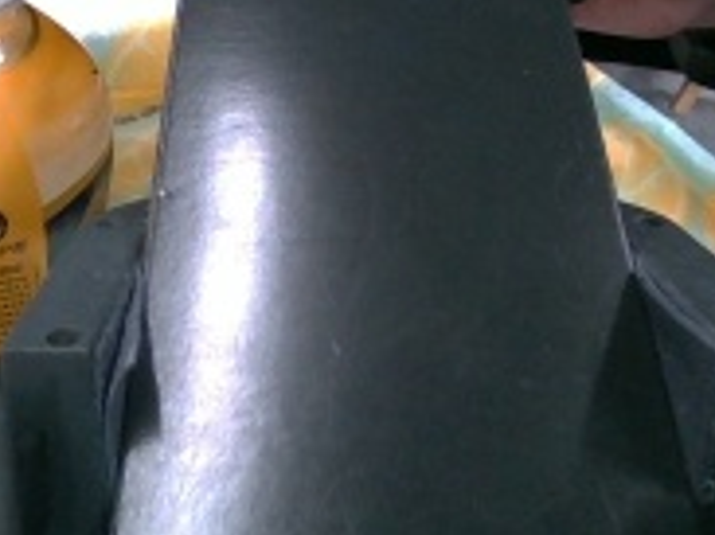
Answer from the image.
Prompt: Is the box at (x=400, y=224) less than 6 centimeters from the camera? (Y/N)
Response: N.

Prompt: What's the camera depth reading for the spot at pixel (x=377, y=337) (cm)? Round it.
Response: Maybe 8 centimeters.

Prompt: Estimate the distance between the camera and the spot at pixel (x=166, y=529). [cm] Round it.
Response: 7 centimeters, roughly.

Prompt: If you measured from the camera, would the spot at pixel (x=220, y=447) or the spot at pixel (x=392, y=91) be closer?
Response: the spot at pixel (x=220, y=447)

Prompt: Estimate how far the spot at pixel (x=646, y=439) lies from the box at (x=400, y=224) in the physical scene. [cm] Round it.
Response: 3 centimeters

